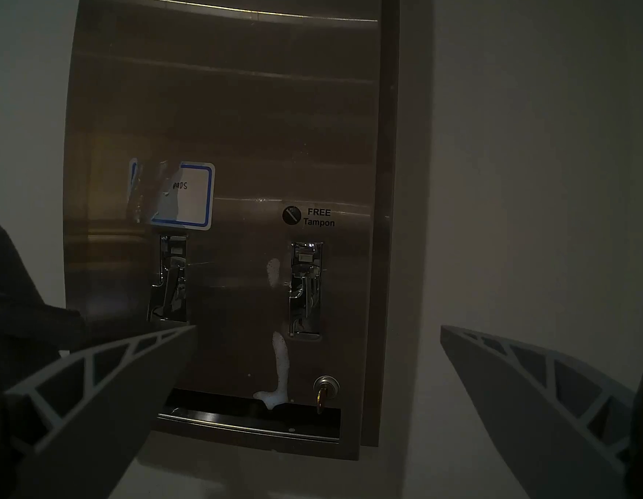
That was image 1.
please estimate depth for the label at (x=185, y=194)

31.0 cm

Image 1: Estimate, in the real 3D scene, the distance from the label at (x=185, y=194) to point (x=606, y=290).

42.7 cm

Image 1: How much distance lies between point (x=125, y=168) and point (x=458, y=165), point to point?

31.7 cm

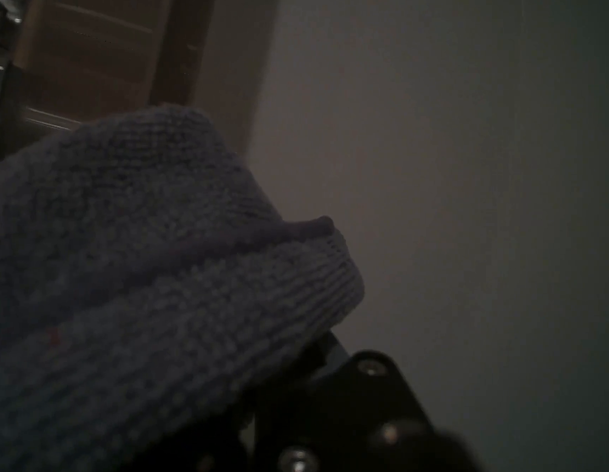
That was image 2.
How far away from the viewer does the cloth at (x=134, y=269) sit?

5.8 cm

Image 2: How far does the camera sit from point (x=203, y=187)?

7.1 cm

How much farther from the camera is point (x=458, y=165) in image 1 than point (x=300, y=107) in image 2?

15.5 cm

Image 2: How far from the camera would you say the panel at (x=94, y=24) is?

8.4 cm

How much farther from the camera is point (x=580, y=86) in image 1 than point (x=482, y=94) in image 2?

6.4 cm

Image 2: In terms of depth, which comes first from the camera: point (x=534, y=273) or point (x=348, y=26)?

point (x=348, y=26)

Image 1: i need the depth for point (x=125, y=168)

31.4 cm

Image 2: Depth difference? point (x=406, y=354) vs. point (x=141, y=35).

16.3 cm

